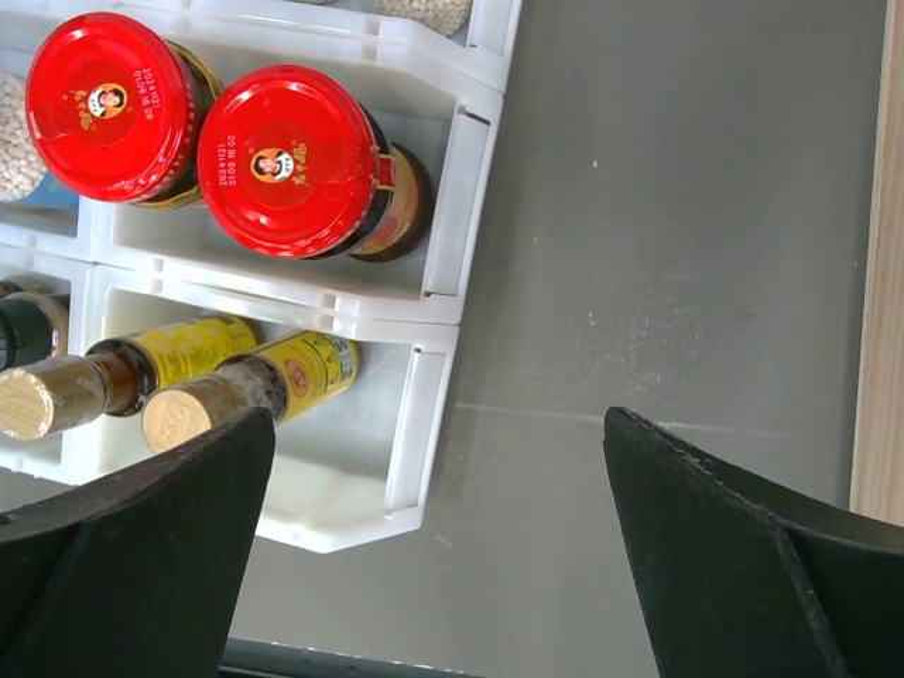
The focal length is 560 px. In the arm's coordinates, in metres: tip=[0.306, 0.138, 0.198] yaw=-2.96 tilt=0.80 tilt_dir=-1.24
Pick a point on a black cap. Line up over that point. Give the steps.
Black cap: at (26, 332)
Going straight down, the gripper lands at: (489, 352)
Error right in the image ≈ -0.214 m
Error up in the image ≈ 0.015 m
Image right, in the arm's axes = (cos(yaw), sin(yaw)) = (cos(-2.96), sin(-2.96)) = (-0.984, -0.181)
Image up, in the arm's axes = (-sin(yaw), cos(yaw)) = (0.181, -0.984)
Move = error right × image right + error up × image up = -0.214 × (-0.984, -0.181) + 0.015 × (0.181, -0.984) = (0.213, 0.024) m
Target = tip + move = (0.306, 0.138) + (0.213, 0.024) = (0.519, 0.162) m
Distance to move = √(0.213² + 0.024²) = 0.214 m
Lined up to begin with (within 0.02 m)? 0.214 ≥ 0.02, so no
